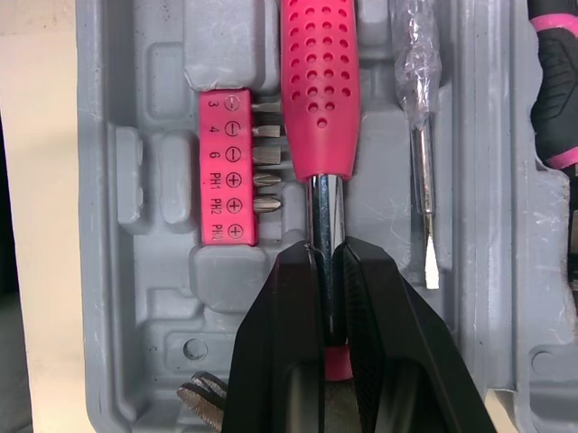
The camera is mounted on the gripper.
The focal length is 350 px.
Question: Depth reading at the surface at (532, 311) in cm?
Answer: 11 cm

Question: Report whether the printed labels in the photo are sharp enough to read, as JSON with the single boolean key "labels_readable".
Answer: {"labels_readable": true}

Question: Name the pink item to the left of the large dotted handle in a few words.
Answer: a pink holder with screwdriver bits

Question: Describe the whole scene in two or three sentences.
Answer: A grey molded plastic tool case lies open on a light surface, holding a tool with a pink dotted handle and chrome shaft, a pink bit holder, and a slim screwdriver with a clear handle. Black gripper fingers reach in from the bottom around the chrome shaft. A black item with pink trim is partly visible at the right edge.

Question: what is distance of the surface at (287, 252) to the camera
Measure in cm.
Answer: 9 cm

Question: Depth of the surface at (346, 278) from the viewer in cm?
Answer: 9 cm

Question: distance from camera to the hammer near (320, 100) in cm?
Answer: 9 cm

